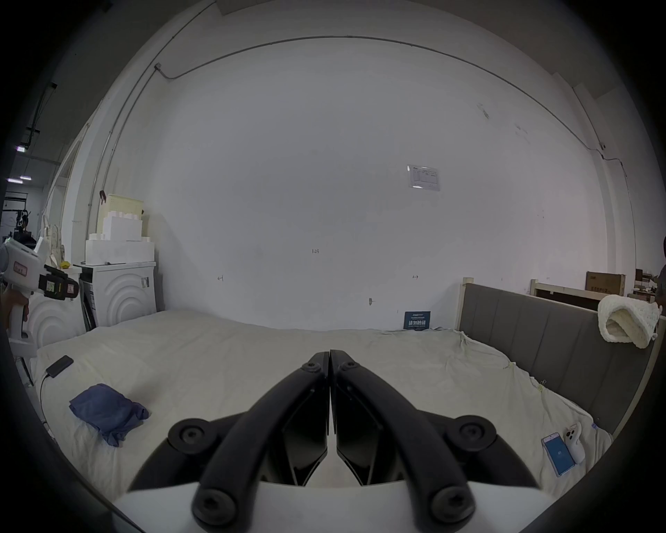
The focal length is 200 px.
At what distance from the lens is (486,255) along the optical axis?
1.112m

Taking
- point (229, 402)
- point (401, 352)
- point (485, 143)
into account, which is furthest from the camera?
point (485, 143)

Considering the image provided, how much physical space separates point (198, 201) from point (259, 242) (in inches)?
24.37

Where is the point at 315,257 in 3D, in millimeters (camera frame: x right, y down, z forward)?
(-108, -57, 1158)

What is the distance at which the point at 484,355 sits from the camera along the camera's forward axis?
0.644 meters

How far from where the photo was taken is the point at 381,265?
3.761 feet

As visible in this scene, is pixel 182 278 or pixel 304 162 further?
pixel 182 278

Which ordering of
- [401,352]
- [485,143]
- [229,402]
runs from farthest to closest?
[485,143], [401,352], [229,402]

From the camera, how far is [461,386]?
1.641 ft

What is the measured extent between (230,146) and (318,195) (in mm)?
796

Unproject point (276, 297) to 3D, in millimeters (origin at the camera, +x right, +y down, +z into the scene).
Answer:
(-352, 191, 1177)

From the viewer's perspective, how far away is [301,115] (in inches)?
43.70

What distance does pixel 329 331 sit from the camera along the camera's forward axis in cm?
110.3

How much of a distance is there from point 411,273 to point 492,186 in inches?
37.99

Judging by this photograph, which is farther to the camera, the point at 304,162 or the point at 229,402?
the point at 304,162

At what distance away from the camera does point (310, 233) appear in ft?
3.782

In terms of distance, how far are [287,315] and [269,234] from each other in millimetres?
510

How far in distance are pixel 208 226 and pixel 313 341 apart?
103.6 cm

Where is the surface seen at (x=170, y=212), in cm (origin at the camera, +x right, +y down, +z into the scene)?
(-131.1, -43.7, 118.8)

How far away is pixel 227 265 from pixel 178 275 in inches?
19.60

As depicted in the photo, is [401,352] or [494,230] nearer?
[401,352]

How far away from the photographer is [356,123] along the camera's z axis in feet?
3.613

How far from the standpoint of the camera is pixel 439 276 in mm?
1135
